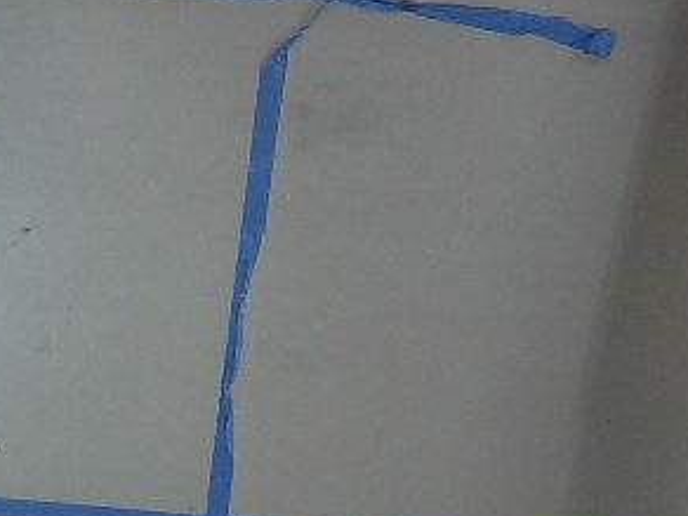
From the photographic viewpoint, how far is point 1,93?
1.410 feet

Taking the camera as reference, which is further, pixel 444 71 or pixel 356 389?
pixel 356 389

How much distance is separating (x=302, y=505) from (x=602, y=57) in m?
0.234

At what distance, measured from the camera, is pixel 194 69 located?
1.425 feet

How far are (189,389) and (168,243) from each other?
0.067 meters

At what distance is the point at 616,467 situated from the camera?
50.8 centimetres

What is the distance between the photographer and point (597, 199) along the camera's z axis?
18.43 inches

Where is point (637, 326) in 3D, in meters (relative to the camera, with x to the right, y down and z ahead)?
(0.127, 0.029, 0.488)

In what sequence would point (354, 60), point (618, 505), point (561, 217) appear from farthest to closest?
point (618, 505), point (561, 217), point (354, 60)

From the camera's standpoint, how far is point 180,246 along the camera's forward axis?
1.498 feet

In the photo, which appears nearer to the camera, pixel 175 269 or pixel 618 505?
pixel 175 269

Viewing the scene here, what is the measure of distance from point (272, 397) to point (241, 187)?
9.5 cm

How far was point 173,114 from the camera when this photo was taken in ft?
1.441

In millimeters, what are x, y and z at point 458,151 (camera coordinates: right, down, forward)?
(47, -44, 456)

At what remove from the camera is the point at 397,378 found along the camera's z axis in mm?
484

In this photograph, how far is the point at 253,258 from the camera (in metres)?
0.461

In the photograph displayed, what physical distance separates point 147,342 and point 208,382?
3.2 centimetres

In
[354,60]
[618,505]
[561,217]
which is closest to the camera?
[354,60]

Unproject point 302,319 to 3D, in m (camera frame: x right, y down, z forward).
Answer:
(-0.018, 0.026, 0.472)

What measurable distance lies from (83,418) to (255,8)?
192 mm

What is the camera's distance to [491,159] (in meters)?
0.458

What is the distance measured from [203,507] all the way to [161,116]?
0.582 ft

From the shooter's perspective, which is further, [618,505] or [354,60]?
[618,505]
